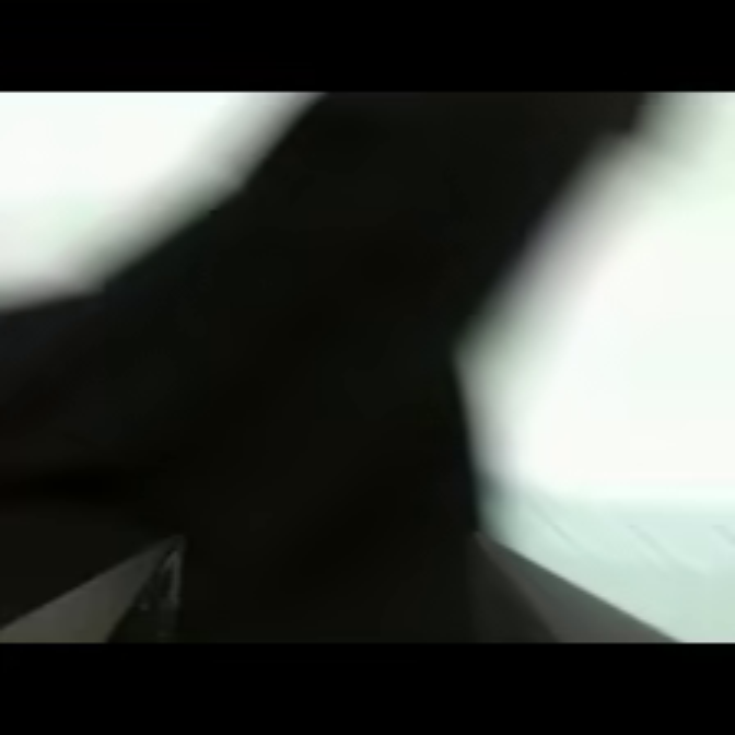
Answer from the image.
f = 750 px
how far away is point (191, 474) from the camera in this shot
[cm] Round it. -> 36 centimeters
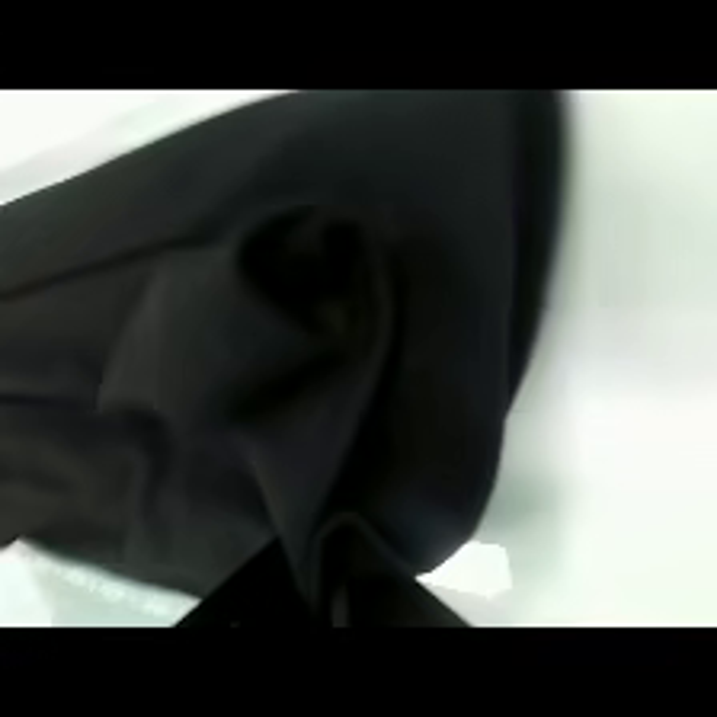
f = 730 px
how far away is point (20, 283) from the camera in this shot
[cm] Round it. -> 24 centimeters
